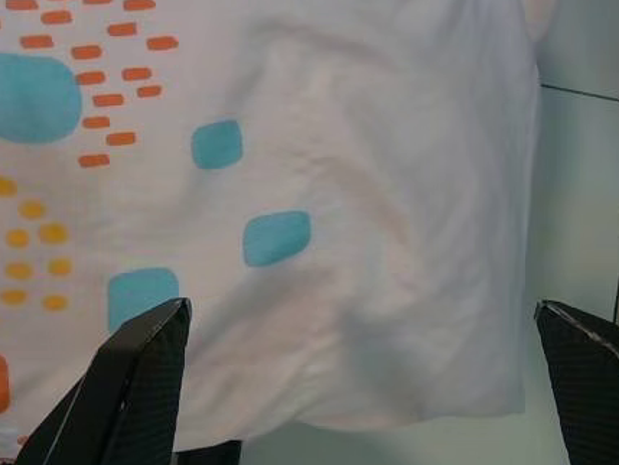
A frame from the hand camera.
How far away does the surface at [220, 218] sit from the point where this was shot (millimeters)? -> 197 mm
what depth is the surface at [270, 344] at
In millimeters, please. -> 220 mm
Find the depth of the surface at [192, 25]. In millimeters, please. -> 184 mm
